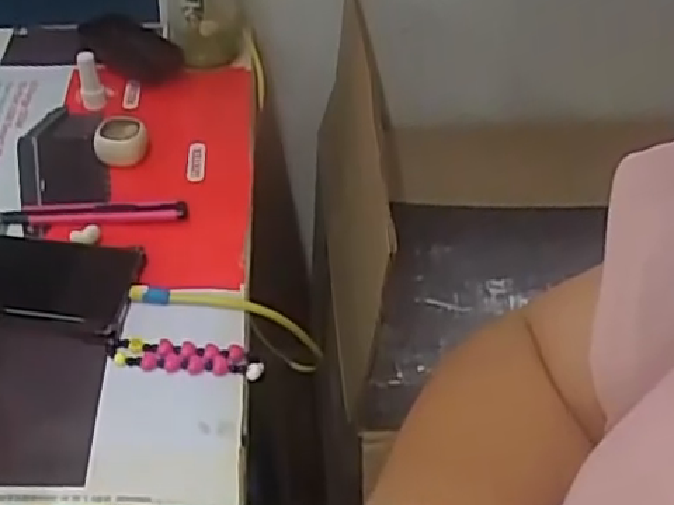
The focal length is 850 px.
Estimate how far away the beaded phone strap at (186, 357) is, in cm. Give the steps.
Edge pixels: (109, 349), (264, 364)
Physical size ≈ 9.5 cm
Size in pixels = √((264 − 109)² + (364 − 349)²) = 156 px
Depth = focal length × physical size / size in pixels = 850 × 9.5 / 156 = 51.8 cm
